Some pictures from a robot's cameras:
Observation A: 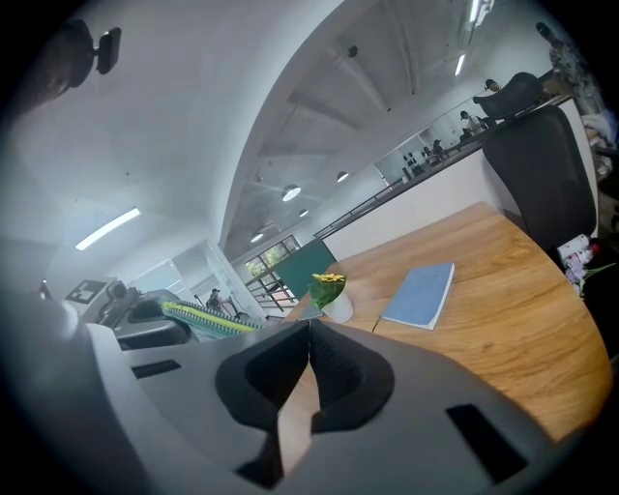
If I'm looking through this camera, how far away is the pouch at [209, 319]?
approx. 4.2 inches

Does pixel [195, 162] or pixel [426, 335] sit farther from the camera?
pixel [195, 162]

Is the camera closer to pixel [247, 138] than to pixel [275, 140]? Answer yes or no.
yes

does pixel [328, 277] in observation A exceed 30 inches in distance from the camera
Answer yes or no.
no

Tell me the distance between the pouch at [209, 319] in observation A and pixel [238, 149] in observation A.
approx. 68.6 inches

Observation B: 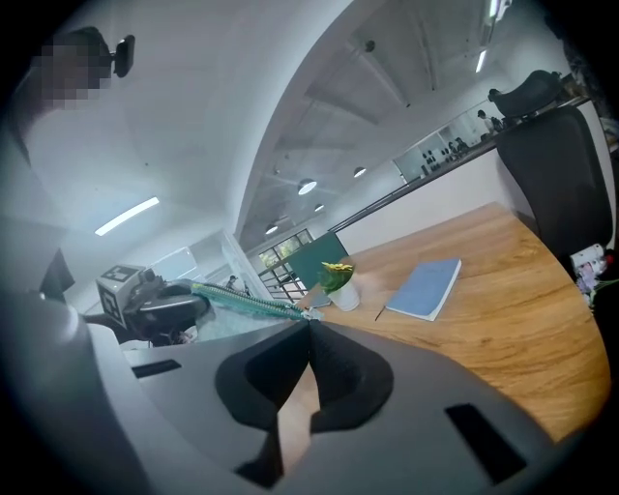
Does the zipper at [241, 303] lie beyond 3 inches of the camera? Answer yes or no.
yes

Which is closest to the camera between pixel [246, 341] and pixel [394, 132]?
pixel [246, 341]

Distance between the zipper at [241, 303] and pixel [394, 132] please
approx. 255.7 inches

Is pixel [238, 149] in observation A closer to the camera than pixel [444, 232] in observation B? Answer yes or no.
no

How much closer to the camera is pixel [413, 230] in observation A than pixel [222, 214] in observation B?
97.8 inches

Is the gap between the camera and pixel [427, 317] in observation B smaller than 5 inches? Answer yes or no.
no

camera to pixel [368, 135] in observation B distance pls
approx. 169.6 inches

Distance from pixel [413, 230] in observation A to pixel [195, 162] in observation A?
approx. 126.1 inches

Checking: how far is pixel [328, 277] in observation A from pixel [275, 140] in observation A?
approx. 153.3 inches

